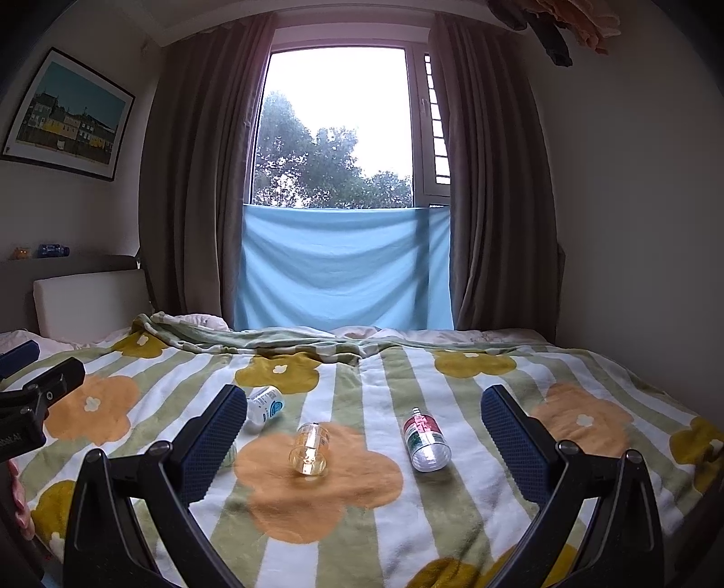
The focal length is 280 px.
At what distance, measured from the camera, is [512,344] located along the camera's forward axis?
958mm

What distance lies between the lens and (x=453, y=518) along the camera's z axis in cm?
27.9

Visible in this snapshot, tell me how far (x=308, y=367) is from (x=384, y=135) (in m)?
1.286

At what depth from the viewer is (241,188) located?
1.147m

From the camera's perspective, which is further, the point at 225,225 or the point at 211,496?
the point at 225,225

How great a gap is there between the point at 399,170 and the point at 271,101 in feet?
2.863

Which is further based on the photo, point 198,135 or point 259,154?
point 259,154

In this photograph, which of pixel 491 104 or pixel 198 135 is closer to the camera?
pixel 198 135

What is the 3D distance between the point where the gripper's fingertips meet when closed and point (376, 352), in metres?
0.768

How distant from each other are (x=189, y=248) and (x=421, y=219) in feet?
3.751

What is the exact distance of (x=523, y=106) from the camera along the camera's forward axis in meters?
1.064

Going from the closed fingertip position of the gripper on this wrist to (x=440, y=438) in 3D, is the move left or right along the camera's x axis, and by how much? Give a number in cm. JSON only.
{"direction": "right", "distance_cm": 12.8}

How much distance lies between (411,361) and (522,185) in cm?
110.5

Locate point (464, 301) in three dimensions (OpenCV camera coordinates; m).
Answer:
(0.485, -0.032, 1.228)

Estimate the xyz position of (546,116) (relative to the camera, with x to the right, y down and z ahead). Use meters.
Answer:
(1.051, -1.085, 1.014)

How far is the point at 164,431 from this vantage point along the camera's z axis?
1.415 ft

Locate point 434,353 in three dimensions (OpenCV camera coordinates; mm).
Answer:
(226, 135, 827)

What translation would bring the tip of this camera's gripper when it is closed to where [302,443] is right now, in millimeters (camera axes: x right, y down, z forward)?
(-98, 187, 287)

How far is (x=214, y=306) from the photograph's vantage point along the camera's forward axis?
1.169 meters

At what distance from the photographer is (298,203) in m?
1.339

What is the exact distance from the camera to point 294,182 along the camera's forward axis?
4.328ft

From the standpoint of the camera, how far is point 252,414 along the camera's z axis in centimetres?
51.8

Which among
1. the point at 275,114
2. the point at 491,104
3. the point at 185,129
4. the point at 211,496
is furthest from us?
the point at 275,114

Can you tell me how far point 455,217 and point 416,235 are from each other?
0.763 ft

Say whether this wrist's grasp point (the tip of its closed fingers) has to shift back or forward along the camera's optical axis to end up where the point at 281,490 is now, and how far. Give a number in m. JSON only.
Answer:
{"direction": "forward", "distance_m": 0.216}

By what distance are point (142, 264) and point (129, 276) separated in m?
0.146

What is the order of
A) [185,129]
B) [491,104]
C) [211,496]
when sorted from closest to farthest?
[211,496] → [185,129] → [491,104]
